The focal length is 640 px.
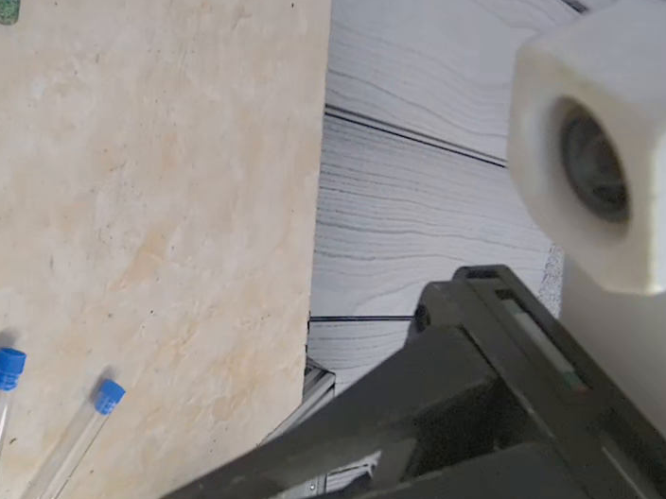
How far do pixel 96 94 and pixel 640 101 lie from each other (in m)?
0.332

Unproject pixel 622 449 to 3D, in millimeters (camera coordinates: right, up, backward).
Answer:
(53, -36, -134)

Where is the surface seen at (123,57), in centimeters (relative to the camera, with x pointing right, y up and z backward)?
(-12.8, 10.9, -37.1)

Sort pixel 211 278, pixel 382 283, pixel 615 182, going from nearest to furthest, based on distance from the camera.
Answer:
pixel 615 182 < pixel 211 278 < pixel 382 283

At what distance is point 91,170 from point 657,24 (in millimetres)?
331

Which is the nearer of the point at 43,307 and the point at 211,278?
the point at 43,307

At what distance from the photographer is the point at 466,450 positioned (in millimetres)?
143

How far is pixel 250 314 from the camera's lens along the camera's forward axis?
58.8cm

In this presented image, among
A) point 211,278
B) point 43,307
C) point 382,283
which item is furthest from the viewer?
point 382,283

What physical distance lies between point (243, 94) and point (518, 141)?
420 millimetres

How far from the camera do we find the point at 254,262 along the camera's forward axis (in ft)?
1.889

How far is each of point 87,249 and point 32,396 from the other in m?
0.092

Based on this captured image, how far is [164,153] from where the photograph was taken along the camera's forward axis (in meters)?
0.425

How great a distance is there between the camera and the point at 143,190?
0.415 meters

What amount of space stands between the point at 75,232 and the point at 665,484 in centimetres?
32.2

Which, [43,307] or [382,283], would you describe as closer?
[43,307]

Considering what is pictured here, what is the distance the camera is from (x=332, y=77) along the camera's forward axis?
689 millimetres

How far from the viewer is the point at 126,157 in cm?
39.1

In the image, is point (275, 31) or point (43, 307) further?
point (275, 31)

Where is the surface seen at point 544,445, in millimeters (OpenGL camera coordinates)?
(38, -35, -129)

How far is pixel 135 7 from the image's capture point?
373 mm

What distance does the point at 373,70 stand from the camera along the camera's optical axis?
0.673 meters
